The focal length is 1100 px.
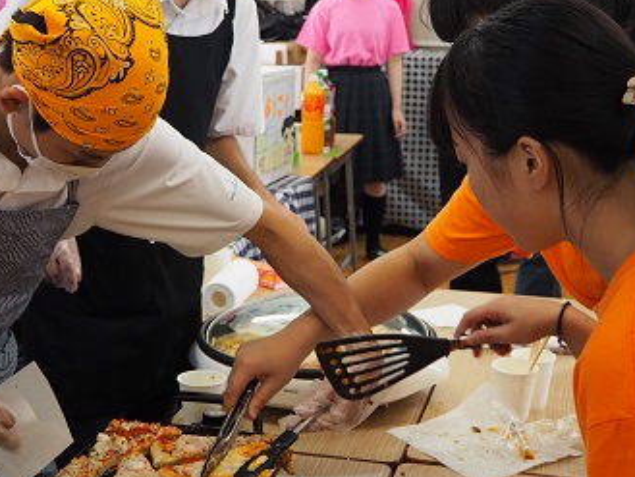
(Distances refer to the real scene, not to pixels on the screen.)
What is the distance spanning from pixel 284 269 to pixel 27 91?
2.02ft

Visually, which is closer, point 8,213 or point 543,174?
point 543,174

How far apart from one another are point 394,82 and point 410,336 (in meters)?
4.52

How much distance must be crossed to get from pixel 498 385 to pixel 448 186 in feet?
7.83

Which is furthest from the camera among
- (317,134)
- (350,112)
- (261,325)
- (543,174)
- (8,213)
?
(350,112)

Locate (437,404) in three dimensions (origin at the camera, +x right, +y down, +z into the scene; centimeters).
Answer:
(22, 30, 202)

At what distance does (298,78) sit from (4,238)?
402cm

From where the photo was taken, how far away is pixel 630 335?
1094 mm

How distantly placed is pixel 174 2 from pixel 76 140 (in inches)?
35.5

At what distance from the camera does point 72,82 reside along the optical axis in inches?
51.4

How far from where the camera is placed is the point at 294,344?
1.82 metres

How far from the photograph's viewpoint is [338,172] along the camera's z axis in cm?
632

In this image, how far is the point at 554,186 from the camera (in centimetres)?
122

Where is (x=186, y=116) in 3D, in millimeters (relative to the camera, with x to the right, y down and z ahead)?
(-263, -244, 2193)

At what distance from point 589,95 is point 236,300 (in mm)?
1398

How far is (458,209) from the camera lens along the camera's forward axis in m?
1.89

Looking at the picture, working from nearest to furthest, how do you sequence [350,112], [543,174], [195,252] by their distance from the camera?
[543,174] → [195,252] → [350,112]

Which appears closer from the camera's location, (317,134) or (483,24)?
(483,24)

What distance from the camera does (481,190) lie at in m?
1.29

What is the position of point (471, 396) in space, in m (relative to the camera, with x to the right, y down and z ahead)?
(0.28, 0.28, 2.00)

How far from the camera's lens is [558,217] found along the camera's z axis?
1251mm

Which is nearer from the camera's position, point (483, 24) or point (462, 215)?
point (483, 24)

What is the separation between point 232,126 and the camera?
7.67 ft
